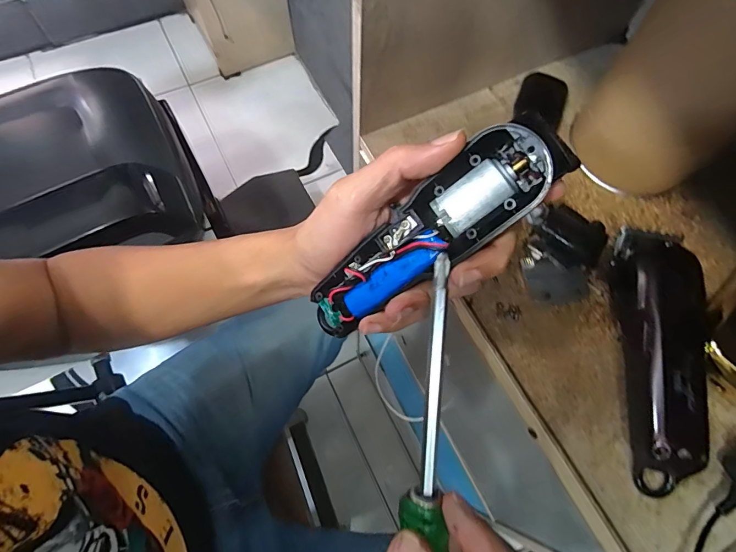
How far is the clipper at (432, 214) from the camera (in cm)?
22.7
